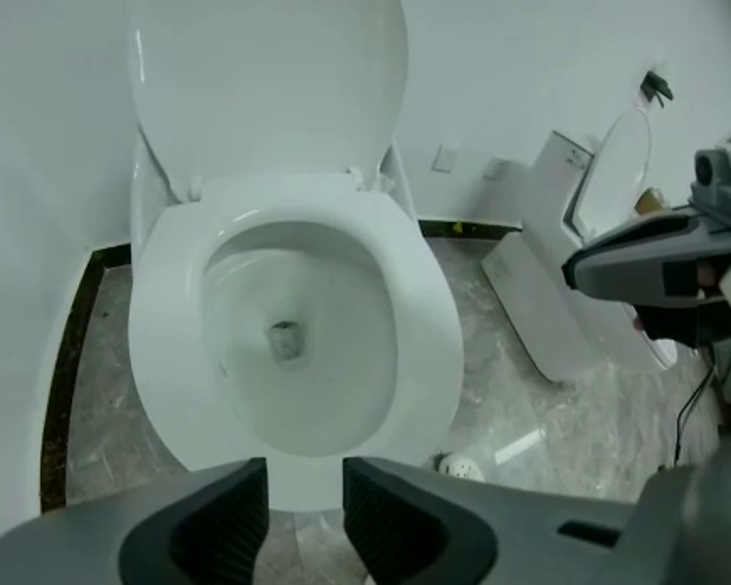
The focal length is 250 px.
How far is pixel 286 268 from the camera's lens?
1.426 feet

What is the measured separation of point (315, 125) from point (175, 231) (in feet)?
0.801

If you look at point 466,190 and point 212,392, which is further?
point 466,190

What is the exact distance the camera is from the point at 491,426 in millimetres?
684

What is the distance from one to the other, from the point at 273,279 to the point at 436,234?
0.897 metres

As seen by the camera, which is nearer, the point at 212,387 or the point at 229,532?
the point at 229,532

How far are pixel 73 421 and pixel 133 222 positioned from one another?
627 mm

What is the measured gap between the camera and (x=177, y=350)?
189mm

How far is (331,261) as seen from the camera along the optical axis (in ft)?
1.426

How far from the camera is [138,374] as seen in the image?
162 millimetres

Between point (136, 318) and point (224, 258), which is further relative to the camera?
point (224, 258)

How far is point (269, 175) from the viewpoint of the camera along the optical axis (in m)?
0.352

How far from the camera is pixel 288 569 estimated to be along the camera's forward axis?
330mm

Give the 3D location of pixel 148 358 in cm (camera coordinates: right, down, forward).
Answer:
(-19.8, 5.6, 17.3)

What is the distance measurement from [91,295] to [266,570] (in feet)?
3.209

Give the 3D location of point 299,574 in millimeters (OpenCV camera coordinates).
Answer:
(-103, 601, 330)

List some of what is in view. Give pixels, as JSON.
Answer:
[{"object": "solid lid", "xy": [266, 56]}, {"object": "wide white seat ring", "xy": [291, 333]}]

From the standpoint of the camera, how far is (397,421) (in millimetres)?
225
